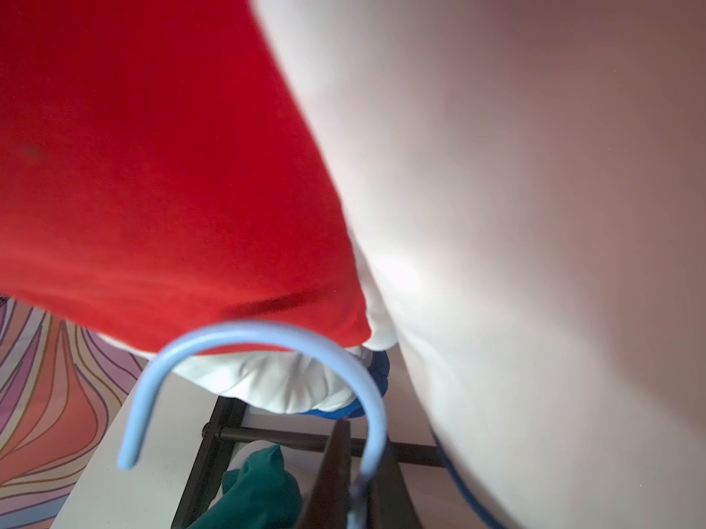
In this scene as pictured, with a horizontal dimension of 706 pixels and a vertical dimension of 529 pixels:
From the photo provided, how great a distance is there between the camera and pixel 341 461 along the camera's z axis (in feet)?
0.240

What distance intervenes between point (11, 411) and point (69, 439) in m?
0.112

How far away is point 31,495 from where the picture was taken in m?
0.550

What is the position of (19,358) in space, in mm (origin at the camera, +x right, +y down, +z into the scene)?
(-584, 155, 538)

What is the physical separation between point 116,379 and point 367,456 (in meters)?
0.808

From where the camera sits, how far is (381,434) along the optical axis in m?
0.078

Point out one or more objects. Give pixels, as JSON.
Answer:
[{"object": "pale blue hanger", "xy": [237, 334]}]

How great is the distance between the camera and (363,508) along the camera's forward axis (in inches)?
2.70

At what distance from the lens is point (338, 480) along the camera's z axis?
0.068 metres

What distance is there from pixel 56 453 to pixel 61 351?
179 mm

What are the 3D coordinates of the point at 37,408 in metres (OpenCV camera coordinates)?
(-0.574, 0.246, 0.557)

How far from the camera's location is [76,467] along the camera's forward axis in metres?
0.604

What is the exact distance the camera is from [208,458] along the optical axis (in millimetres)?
437

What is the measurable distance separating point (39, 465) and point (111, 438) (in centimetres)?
12.1

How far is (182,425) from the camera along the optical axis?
1.737 feet
